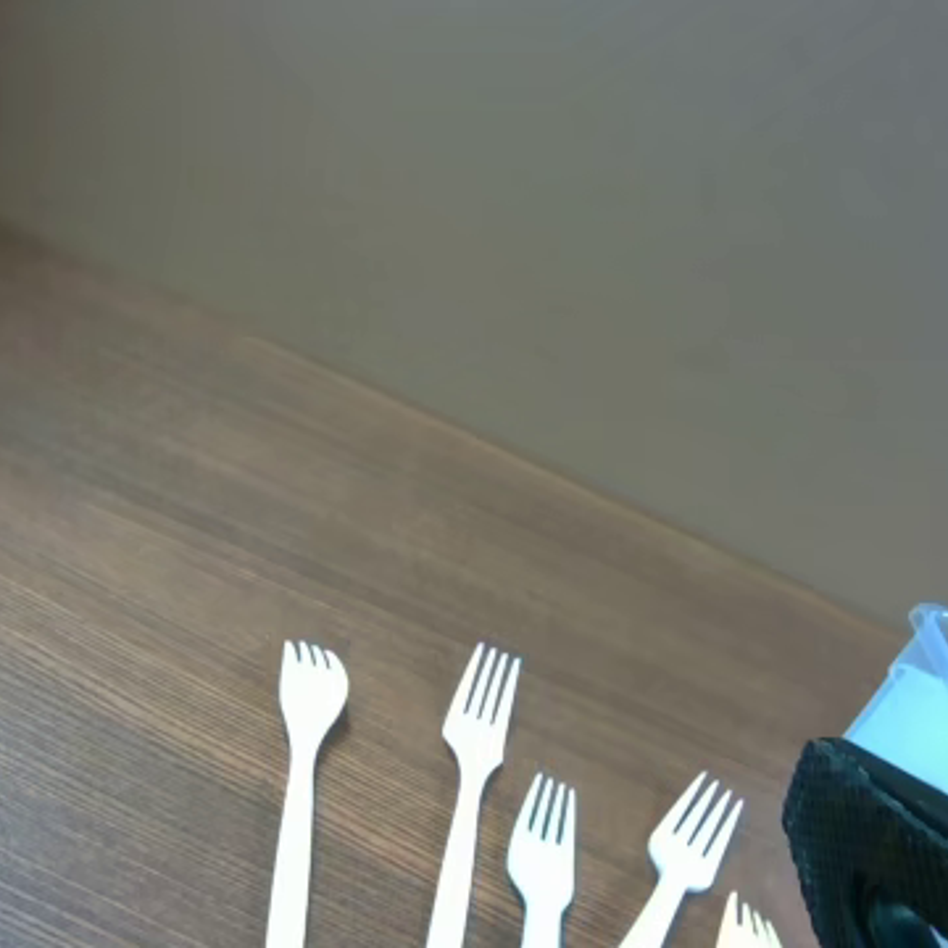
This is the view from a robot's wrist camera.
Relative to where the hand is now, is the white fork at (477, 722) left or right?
right
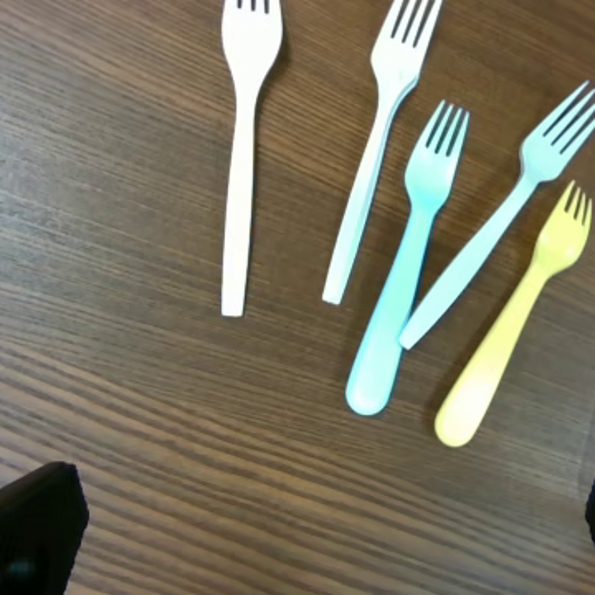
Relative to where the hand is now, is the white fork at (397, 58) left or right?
right
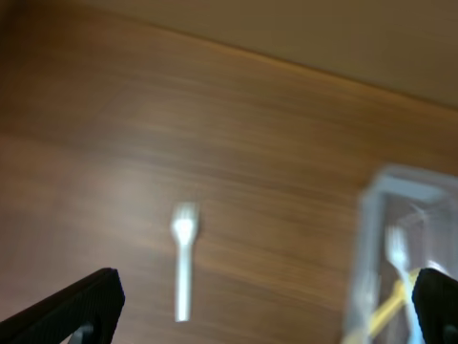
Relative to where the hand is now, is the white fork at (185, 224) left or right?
left
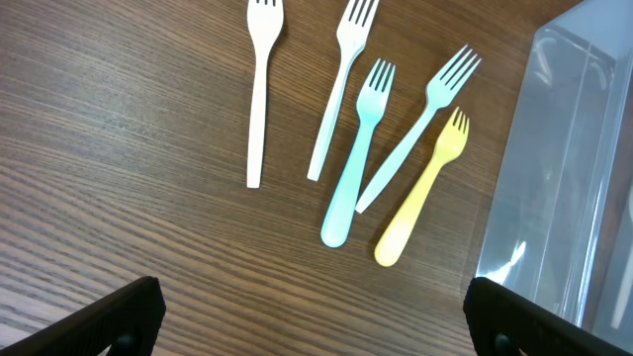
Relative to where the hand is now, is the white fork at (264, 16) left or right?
left
